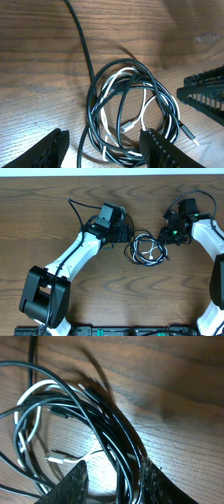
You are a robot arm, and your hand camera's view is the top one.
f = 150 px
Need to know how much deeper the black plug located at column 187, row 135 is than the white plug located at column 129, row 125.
Relative to the camera, the black plug located at column 187, row 135 is deeper than the white plug located at column 129, row 125 by 0.072 m.

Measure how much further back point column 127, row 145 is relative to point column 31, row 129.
Measured from the camera, point column 127, row 145 sits behind point column 31, row 129 by 0.065 m.

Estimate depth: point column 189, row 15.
The camera is separated from point column 189, row 15 by 0.298 m.

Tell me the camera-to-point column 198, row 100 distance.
The estimated depth of point column 198, row 100 from the camera is 0.186 m.

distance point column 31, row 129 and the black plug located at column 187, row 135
A straight line from point column 31, row 129 to the black plug located at column 187, row 135 would be 0.276 m long.

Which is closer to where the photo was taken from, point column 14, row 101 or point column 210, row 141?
Between point column 14, row 101 and point column 210, row 141, the one more in the foreground is point column 14, row 101.

